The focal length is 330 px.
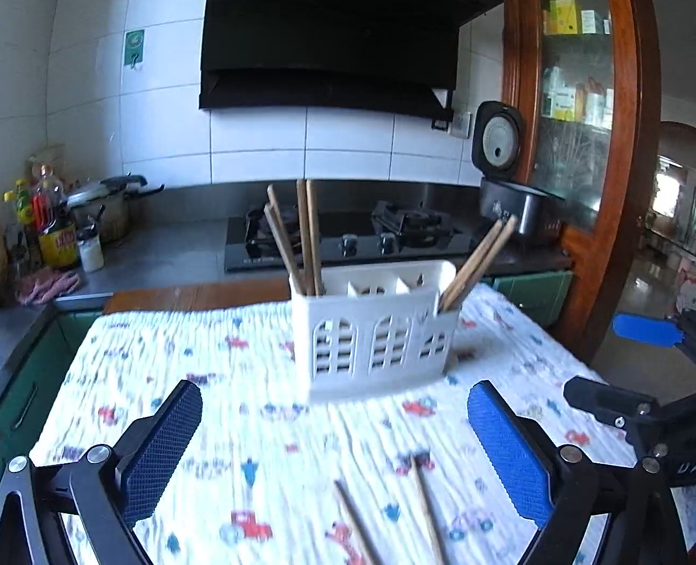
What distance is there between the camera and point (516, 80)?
1.09 meters

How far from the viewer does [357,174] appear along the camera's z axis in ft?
3.88

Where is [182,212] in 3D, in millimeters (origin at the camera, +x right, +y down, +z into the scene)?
(-564, -244, 1019)

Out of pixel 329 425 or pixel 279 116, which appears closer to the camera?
pixel 329 425

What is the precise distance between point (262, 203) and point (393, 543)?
1.07 m

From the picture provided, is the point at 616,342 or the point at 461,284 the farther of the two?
the point at 616,342

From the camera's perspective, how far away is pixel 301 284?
0.30m

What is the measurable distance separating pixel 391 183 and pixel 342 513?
3.749 feet

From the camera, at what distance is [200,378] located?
1.267 ft

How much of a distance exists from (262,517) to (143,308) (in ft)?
1.45

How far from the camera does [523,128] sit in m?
1.11

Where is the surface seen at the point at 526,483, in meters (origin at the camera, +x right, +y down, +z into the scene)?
(0.047, 0.052, 0.066)

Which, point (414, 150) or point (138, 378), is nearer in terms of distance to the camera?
point (138, 378)

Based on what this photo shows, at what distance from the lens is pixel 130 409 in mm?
316

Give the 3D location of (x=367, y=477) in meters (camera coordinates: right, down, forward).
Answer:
(0.020, 0.186, 0.279)

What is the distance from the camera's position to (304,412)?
13.91 inches

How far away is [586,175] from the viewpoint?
0.95 m

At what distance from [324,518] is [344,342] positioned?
17.6cm

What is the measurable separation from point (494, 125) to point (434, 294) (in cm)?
105.3

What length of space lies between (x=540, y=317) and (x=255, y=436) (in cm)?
102.4

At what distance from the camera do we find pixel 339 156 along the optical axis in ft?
3.72

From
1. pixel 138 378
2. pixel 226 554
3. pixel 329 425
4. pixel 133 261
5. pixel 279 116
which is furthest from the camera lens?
pixel 279 116

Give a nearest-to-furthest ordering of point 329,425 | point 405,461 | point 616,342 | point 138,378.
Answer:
point 405,461 → point 329,425 → point 138,378 → point 616,342
